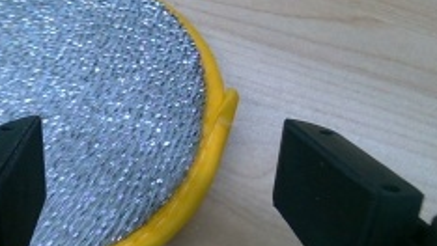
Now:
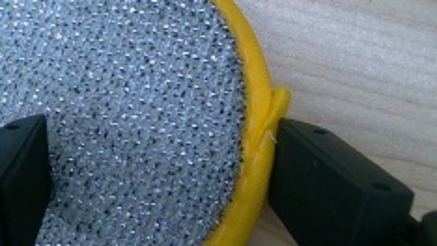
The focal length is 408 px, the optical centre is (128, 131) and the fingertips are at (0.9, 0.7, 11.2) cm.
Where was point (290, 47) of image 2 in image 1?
[235, 69]
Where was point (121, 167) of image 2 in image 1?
[115, 132]
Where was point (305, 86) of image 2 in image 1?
[245, 96]
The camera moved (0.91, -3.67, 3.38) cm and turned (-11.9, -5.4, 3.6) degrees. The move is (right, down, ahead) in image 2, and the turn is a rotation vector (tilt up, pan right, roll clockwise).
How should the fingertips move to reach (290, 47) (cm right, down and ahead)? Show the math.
In image 1: (235, 69)
Lens distortion: small
Without the rotation = (235, 69) rotated by (11.9, 5.4, -3.6) degrees = (278, -34)
Shift in y = -34 - 47 = -81 px
Pixels from centre = -34 - 131 = -165 px
Depth = (focal length × move down - pixels from centre × move ahead) / shift = (408 × (-3.67) - (-165) × 3.38) / (-81) = (-1497.36 - (-557.7)) / (-81) = -939.66 / (-81) = 11.6 cm
Right of the camera = (x - centre x) × depth / focal length = (290 - 128) × 11.6 / 408 = 4.6 cm
Down from the camera = (y - centre y) × depth / focal length = (47 - 131) × 11.6 / 408 = -2.4 cm
Offset = (right, down, depth) - fingertips = (4.6, -2.4, 11.6) - (0.9, 0.7, 11.2) = (3.7, -3.1, 0.4) cm
Is that point where the fingertips would close? no
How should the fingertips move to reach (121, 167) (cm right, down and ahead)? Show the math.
In image 1: (115, 132)
Lens distortion: small
Without the rotation = (115, 132) rotated by (11.9, 5.4, -3.6) degrees = (151, 46)
Shift in y = 46 - 167 = -121 px
Pixels from centre = 46 - 131 = -85 px
Depth = (focal length × move down - pixels from centre × move ahead) / shift = (408 × (-3.67) - (-85) × 3.38) / (-121) = (-1497.36 - (-287.3)) / (-121) = -1210.06 / (-121) = 10.0 cm
Right of the camera = (x - centre x) × depth / focal length = (121 - 128) × 10.0 / 408 = -0.2 cm
Down from the camera = (y - centre y) × depth / focal length = (167 - 131) × 10.0 / 408 = 0.9 cm
Offset = (right, down, depth) - fingertips = (-0.2, 0.9, 10.0) - (0.9, 0.7, 11.2) = (-1.1, 0.2, -1.2) cm
Is that point where the fingertips would close? yes
